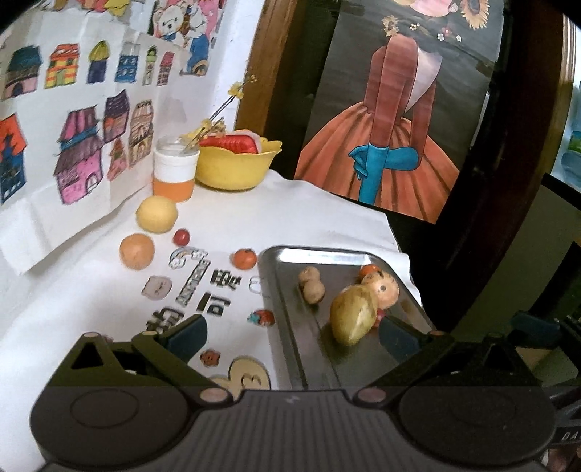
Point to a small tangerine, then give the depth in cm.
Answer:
(244,259), 34.5 cm

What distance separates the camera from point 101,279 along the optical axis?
0.859 feet

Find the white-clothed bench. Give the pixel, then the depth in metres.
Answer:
(298,218), 0.521 metres

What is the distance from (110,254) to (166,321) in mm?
141

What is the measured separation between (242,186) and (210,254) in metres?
0.221

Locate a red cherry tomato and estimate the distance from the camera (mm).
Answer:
(181,237), 351 mm

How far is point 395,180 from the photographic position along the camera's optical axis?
2.974 feet

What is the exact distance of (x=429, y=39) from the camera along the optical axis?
1.991 ft

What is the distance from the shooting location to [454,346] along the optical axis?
0.279ft

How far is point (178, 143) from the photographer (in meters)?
0.422

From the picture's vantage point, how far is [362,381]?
24.6cm

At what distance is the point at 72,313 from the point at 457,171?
3.763 feet

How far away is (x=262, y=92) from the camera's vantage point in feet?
1.920

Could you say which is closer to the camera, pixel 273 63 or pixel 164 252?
pixel 164 252

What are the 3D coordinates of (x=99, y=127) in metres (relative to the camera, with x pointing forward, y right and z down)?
(0.239, -0.237, -0.152)

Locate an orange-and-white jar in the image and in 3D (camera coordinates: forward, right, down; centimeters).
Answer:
[174, 174], at (41.8, -20.3, -13.3)

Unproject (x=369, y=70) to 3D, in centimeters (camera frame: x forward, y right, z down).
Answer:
(70.3, 24.7, -58.8)

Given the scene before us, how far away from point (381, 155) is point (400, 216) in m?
0.257

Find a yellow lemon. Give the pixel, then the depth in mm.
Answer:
(156, 214), 343 mm

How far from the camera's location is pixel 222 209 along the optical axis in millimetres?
479

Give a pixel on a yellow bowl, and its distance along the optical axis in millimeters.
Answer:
(236, 168), 490 millimeters

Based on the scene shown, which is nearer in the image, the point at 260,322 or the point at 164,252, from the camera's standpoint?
the point at 260,322
